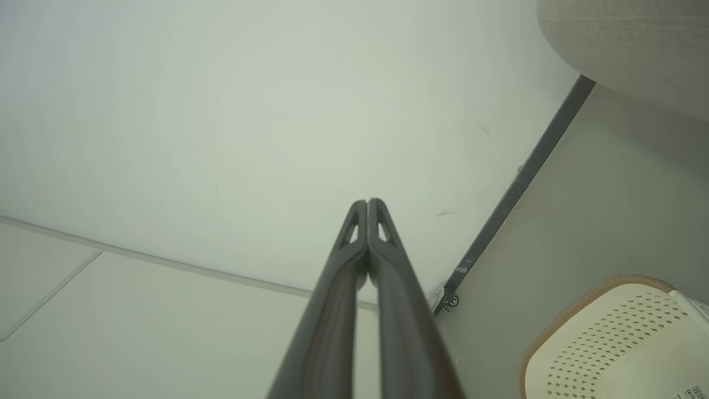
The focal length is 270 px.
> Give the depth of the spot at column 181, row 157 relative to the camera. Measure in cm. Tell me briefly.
About 77.2 cm.
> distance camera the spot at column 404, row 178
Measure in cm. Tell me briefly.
It's 80.5 cm away.
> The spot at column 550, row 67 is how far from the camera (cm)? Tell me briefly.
Around 62.4 cm.
